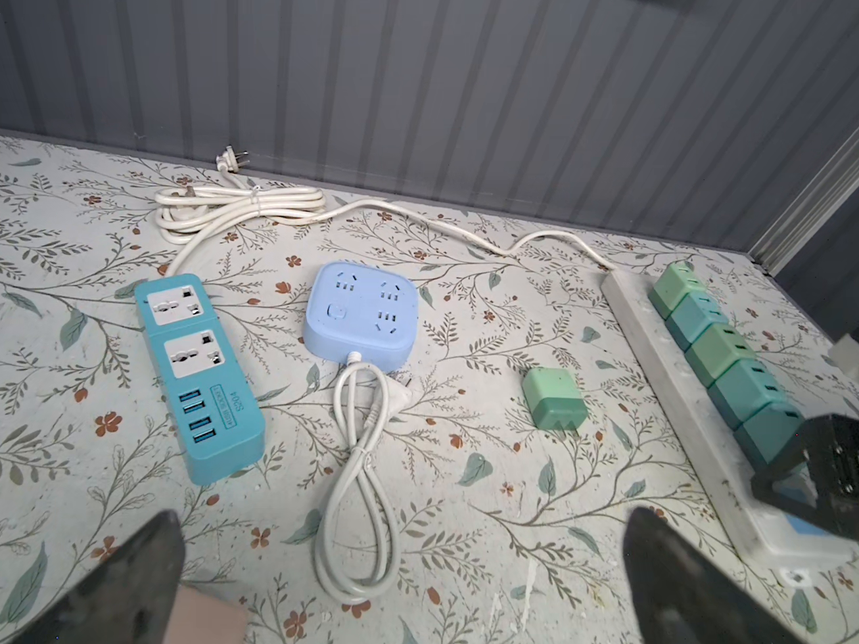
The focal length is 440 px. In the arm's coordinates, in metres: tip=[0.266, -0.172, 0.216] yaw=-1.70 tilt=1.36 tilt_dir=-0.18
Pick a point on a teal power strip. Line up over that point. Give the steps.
Teal power strip: at (215, 411)
Spot straight below the gripper: below the image
Offset right in the image ≈ -0.084 m
Offset up in the image ≈ 0.138 m
Image right, in the arm's axes = (cos(yaw), sin(yaw)) = (cos(-1.70), sin(-1.70)) = (-0.129, -0.992)
Image up, in the arm's axes = (-sin(yaw), cos(yaw)) = (0.992, -0.129)
Move = offset right × image right + offset up × image up = -0.084 × (-0.129, -0.992) + 0.138 × (0.992, -0.129) = (0.148, 0.066) m
New position = tip + move = (0.266, -0.172) + (0.148, 0.066) = (0.414, -0.106) m
Distance to move = √(0.148² + 0.066²) = 0.162 m
Lined up before the move (within 0.02 m)? 0.162 ≥ 0.02, so no
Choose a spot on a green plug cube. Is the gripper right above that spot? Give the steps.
Green plug cube: at (553, 395)
Spot straight below the gripper: below the image
Offset right in the image ≈ 0.177 m
Offset up in the image ≈ 0.193 m
Image right, in the arm's axes = (cos(yaw), sin(yaw)) = (cos(-1.70), sin(-1.70)) = (-0.129, -0.992)
Image up, in the arm's axes = (-sin(yaw), cos(yaw)) = (0.992, -0.129)
Move = offset right × image right + offset up × image up = 0.177 × (-0.129, -0.992) + 0.193 × (0.992, -0.129) = (0.169, -0.200) m
New position = tip + move = (0.266, -0.172) + (0.169, -0.200) = (0.435, -0.372) m
Distance to move = √(0.169² + (-0.200)²) = 0.262 m
Lined up (within 0.02 m)? 0.262 ≥ 0.02, so no
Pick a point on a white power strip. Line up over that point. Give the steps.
White power strip: at (776, 540)
Spot straight below the gripper: below the image
Offset right in the image ≈ 0.332 m
Offset up in the image ≈ 0.098 m
Image right, in the arm's axes = (cos(yaw), sin(yaw)) = (cos(-1.70), sin(-1.70)) = (-0.129, -0.992)
Image up, in the arm's axes = (-sin(yaw), cos(yaw)) = (0.992, -0.129)
Move = offset right × image right + offset up × image up = 0.332 × (-0.129, -0.992) + 0.098 × (0.992, -0.129) = (0.054, -0.342) m
New position = tip + move = (0.266, -0.172) + (0.054, -0.342) = (0.320, -0.514) m
Distance to move = √(0.054² + (-0.342)²) = 0.346 m
Lined up before the move (within 0.02 m)? 0.346 ≥ 0.02, so no
